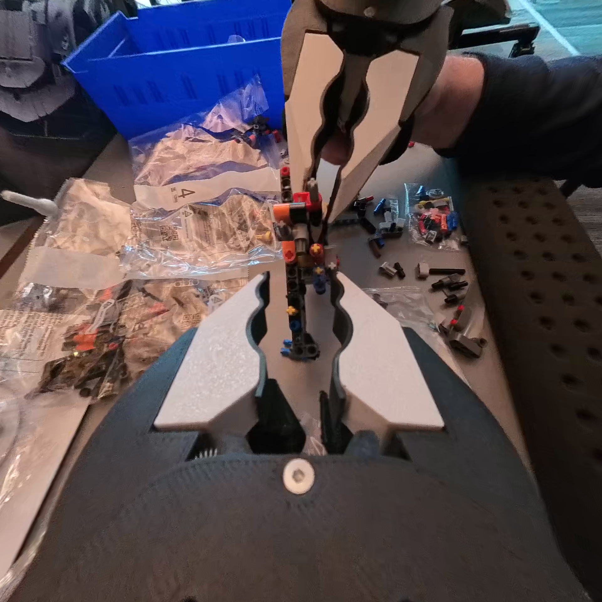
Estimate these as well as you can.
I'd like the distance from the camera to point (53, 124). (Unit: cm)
Roughly 33.2 centimeters.

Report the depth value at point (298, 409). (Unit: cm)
Roughly 19.2 centimeters.

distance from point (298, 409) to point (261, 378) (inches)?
Roughly 5.2 inches.

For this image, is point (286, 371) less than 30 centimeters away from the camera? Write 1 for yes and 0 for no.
1

